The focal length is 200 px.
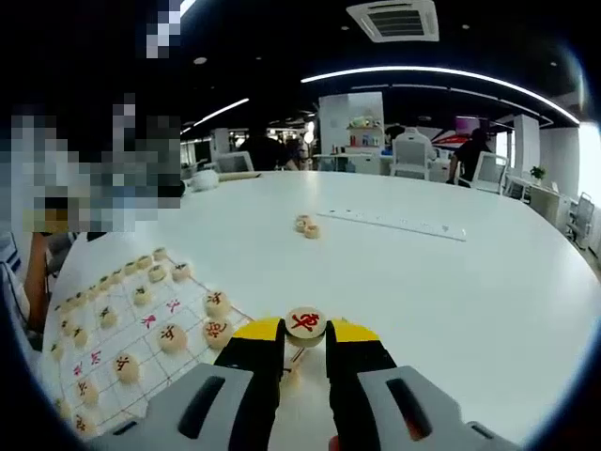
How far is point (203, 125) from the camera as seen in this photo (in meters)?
4.522

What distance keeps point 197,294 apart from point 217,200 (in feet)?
1.495

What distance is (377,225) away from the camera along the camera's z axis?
33.2 cm

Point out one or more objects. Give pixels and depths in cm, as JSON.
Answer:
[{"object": "red character", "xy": [305, 323], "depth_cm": 10.6}, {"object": "white table", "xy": [450, 292], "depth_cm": 16.0}]

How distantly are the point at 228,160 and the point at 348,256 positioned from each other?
5.313 feet

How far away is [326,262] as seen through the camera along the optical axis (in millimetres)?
241

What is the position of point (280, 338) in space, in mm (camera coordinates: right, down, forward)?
(-12, 55, 86)

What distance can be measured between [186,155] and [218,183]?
16.333 feet

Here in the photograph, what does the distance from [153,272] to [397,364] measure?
11.43 inches

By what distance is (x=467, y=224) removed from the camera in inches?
12.08

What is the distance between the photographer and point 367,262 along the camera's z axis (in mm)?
232

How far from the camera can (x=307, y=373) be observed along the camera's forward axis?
11.0 cm

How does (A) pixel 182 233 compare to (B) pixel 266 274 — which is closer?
(B) pixel 266 274

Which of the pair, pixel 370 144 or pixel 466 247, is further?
pixel 370 144

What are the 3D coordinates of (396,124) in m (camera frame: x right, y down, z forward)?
(2.388, -2.654, 4.232)

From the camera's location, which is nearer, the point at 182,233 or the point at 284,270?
the point at 284,270

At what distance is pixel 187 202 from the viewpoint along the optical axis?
61.8 cm

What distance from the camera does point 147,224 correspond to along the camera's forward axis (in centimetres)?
43.5
